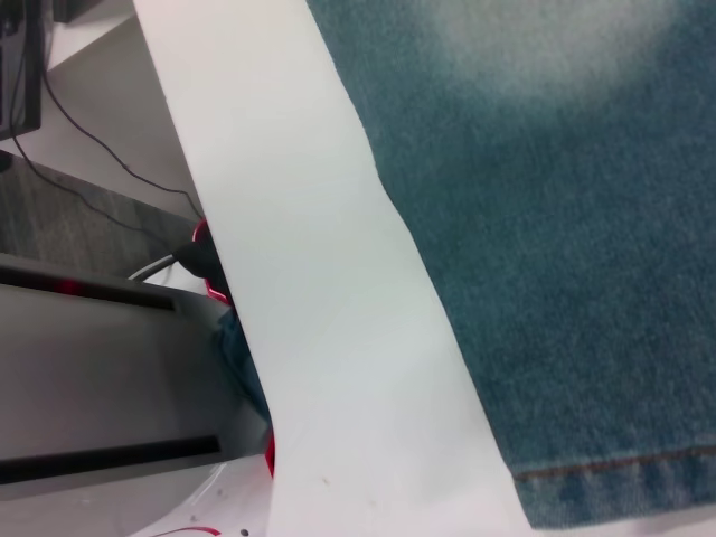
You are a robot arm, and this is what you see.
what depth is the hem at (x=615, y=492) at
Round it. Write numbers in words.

Twenty centimetres.

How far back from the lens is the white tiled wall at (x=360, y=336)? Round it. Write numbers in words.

White tiled wall not found.

